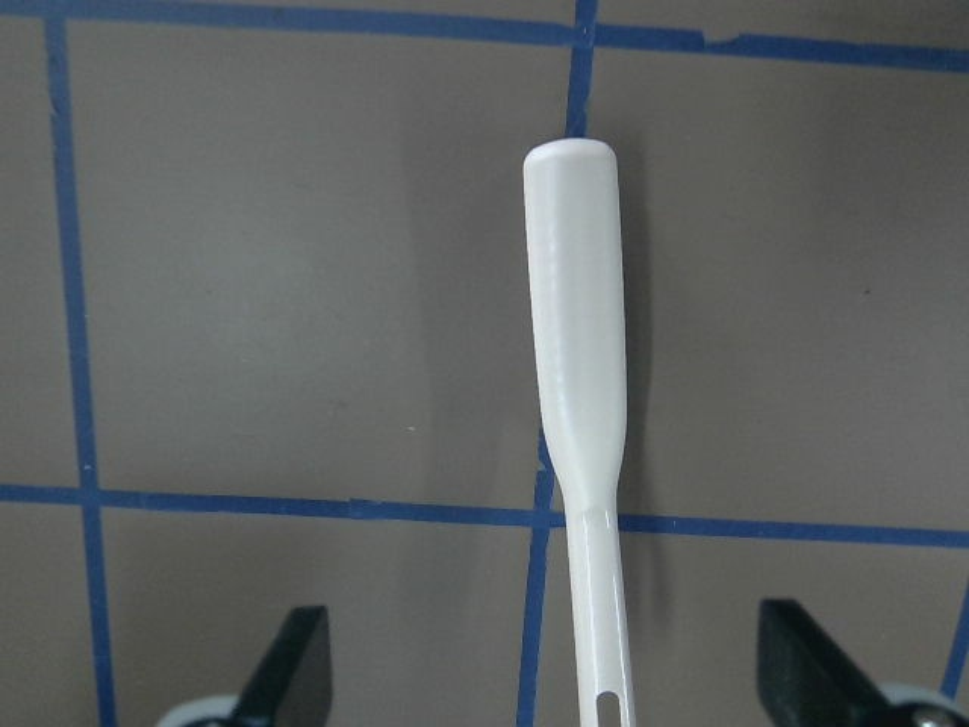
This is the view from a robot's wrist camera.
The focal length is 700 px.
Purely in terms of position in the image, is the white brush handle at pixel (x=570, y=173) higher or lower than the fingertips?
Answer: In the image, the white brush handle at pixel (x=570, y=173) appears higher than the fingertips.
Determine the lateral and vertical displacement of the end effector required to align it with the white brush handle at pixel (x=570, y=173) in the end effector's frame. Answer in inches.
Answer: Go 0.8 inches to the right and 4.8 inches up.
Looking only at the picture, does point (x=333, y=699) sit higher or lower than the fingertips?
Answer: In the picture, point (x=333, y=699) appears lower than the fingertips.
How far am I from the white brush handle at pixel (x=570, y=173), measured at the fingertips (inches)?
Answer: The white brush handle is 7.1 inches away.
